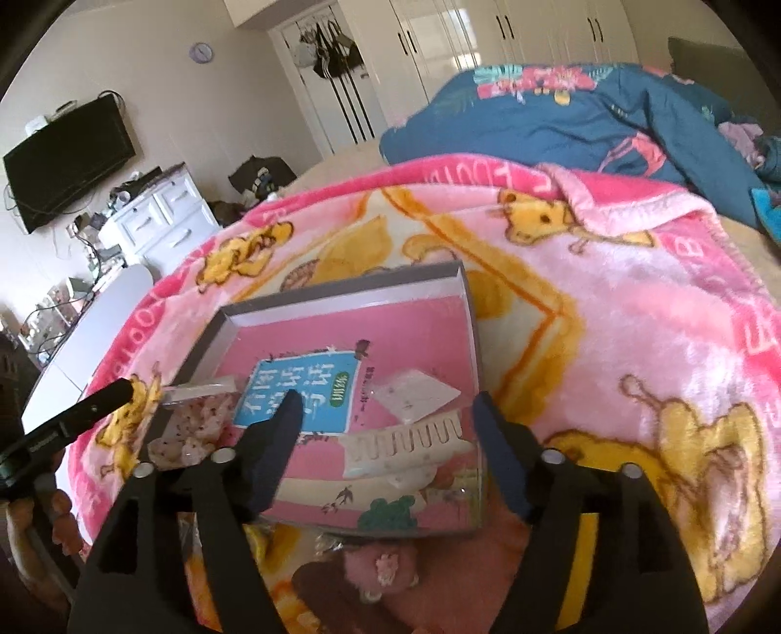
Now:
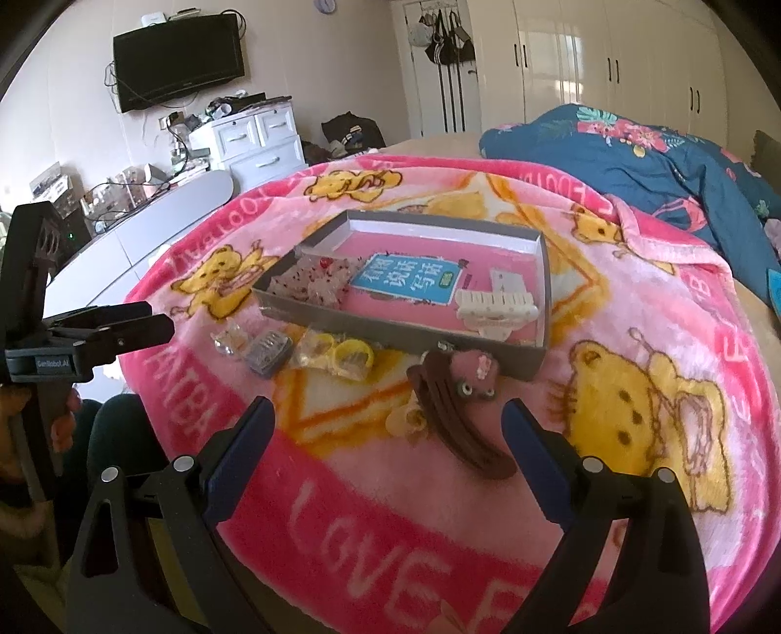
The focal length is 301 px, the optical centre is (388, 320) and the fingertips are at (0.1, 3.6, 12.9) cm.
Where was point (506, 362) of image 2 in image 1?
[427, 540]
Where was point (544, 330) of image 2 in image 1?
[484, 454]
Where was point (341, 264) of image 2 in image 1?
[212, 404]
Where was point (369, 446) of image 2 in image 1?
out of view
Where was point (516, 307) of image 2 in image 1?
[433, 452]
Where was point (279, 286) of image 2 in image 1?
[156, 457]
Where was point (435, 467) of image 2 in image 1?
out of view
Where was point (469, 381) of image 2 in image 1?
[373, 588]
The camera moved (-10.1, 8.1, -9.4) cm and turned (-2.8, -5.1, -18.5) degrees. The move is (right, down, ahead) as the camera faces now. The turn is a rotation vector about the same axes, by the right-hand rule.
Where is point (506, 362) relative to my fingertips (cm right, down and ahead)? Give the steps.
Match in image 1: (427, 540)
Lens distortion: too large to triangulate
Depth: about 23.0 cm
Right of the camera: about 9.7 cm
Down from the camera: about 3.4 cm
Offset = (right, down, depth) - fingertips = (9.7, 3.4, 23.0) - (0.1, 3.6, 12.9) = (9.6, -0.2, 10.1) cm
Between the fingers? no
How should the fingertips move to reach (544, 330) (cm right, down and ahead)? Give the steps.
Match in image 1: (484, 454)
Lens distortion: too large to triangulate
Depth: about 23.9 cm
Right of the camera: about 13.7 cm
Down from the camera: about 0.9 cm
Offset = (right, down, depth) - fingertips = (13.7, 0.9, 23.9) - (0.1, 3.6, 12.9) = (13.6, -2.7, 11.0) cm
Between the fingers? no
